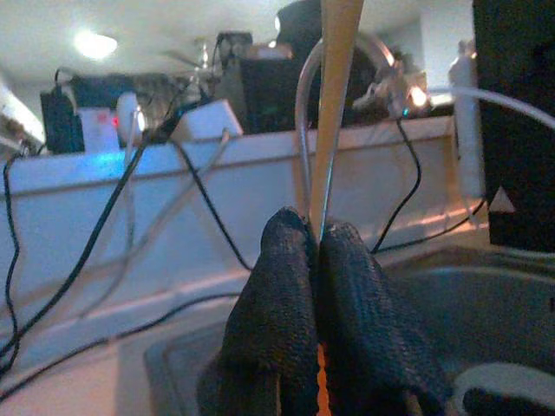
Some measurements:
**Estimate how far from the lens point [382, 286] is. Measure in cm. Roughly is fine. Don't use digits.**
Seven centimetres.

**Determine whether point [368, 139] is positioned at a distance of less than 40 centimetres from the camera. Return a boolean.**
False

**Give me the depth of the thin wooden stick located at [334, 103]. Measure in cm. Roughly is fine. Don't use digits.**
Eight centimetres.

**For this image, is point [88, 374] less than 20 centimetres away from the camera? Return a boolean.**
False

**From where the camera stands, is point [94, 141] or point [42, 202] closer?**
Point [42, 202].

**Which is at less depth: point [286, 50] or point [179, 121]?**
Point [179, 121].

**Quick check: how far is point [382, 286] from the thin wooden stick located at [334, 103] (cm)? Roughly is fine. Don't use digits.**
Four centimetres.

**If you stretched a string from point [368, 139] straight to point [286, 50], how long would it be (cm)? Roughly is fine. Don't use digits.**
Twenty-three centimetres.

